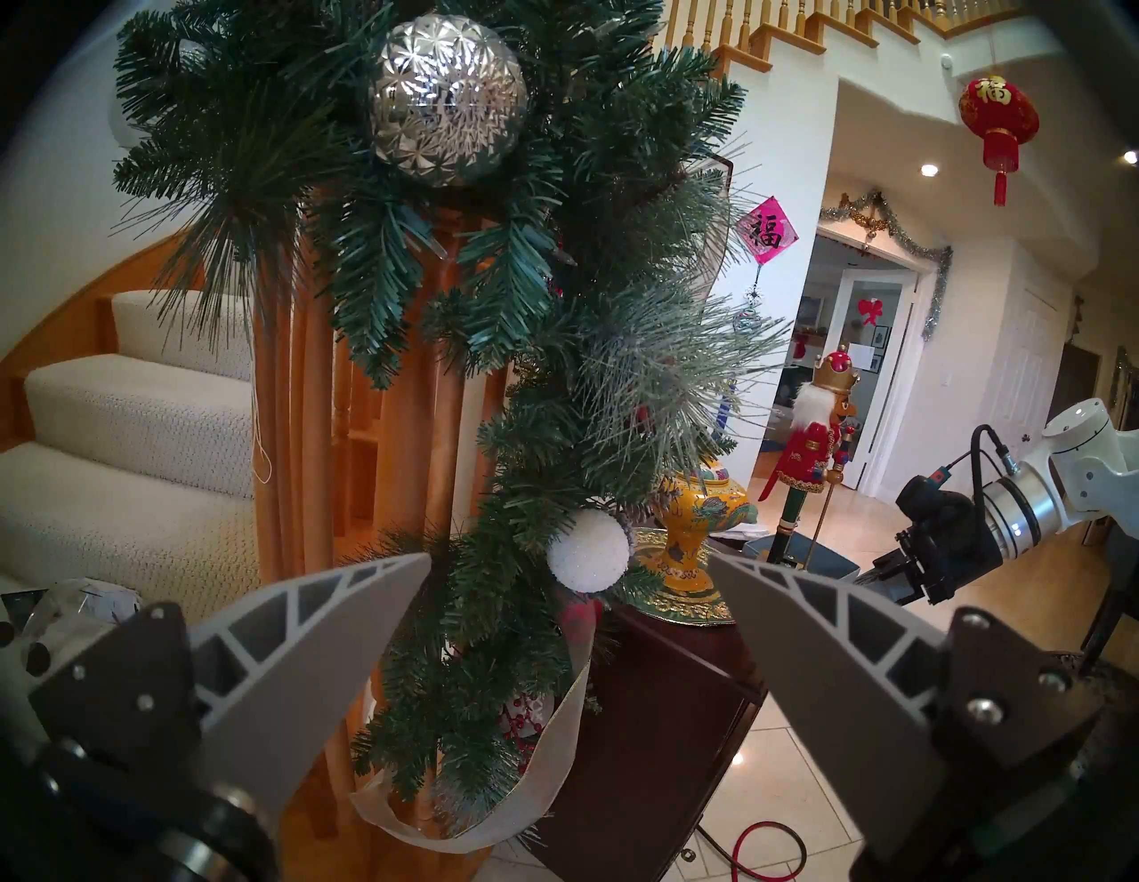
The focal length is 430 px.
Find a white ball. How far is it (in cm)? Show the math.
Location: (587, 555)
Edges: (561, 583), (619, 523)
Size in the image = sqrt((619 - 561)**2 + (583 - 523)**2) = 83 px
Physical size ~ 6.7 cm
Depth = focal length * physical size / size in the image = 430 * 6.7 / 83 = 34.7 cm
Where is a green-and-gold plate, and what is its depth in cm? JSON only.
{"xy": [701, 607], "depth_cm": 57.0}
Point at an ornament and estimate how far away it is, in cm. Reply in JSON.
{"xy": [448, 90], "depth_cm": 15.1}
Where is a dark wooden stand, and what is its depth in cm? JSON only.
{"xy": [682, 690], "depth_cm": 49.6}
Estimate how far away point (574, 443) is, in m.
0.29
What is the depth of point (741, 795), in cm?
94.7
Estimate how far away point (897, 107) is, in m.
1.64
